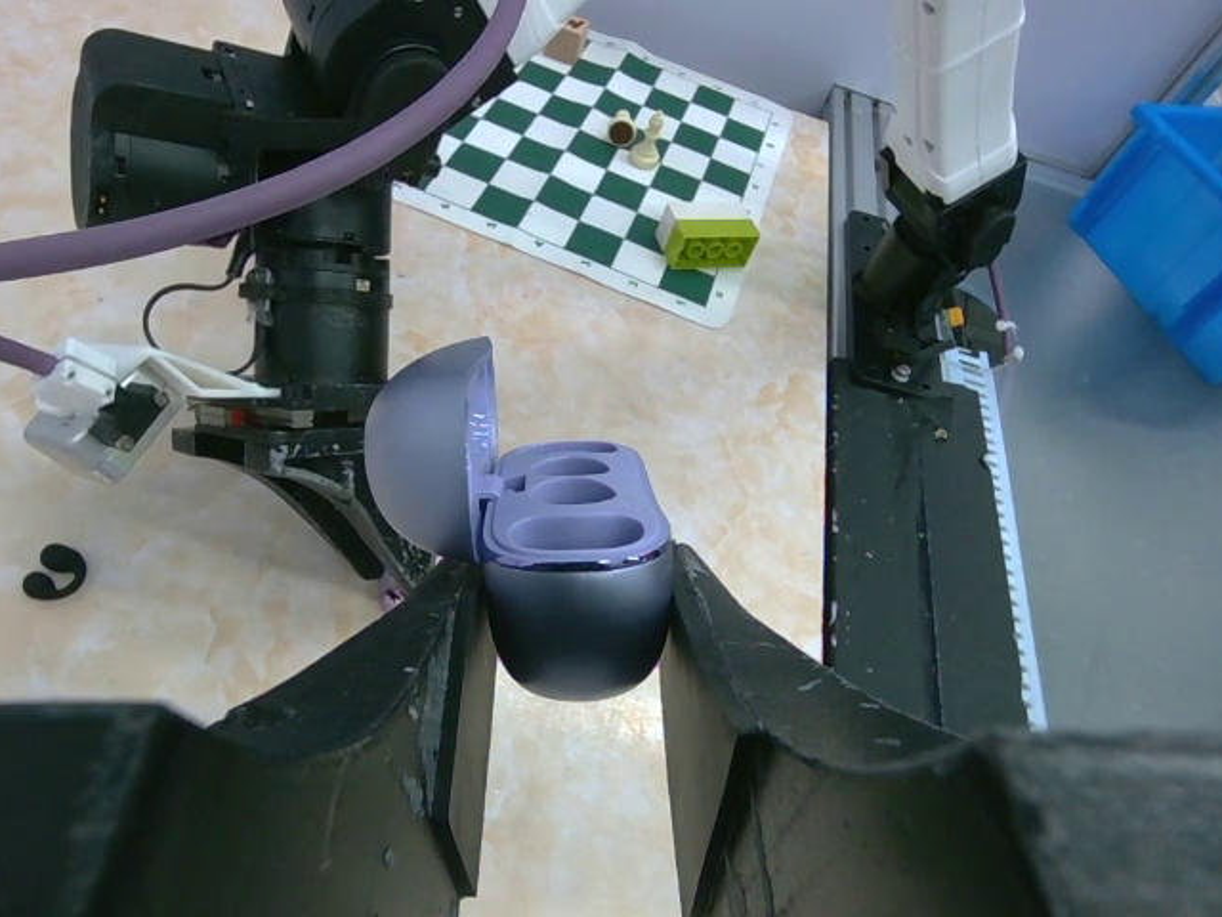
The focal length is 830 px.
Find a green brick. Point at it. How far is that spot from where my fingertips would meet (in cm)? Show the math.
Where the fingertips would meet: pixel (574, 566), depth ≈ 14.9 cm
Green brick: pixel (707, 234), depth ≈ 59.9 cm
Ahead = object depth − fingertip depth = 59.9 − 14.9 = 45.0 cm
Right of the fingertips ≈ 9.6 cm
Down from the fingertips ≈ -18.2 cm
Distance = √(ahead² + right² + down²) = √(45.0² + 9.6² + (-18.2)²) = 49.5 cm
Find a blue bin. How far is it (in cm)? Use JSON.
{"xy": [1213, 249], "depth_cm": 65.2}
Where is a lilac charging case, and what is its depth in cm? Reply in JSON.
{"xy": [573, 574], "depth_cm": 10.6}
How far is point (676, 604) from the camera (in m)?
0.114
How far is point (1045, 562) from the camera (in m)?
0.527
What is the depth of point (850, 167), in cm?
75.3
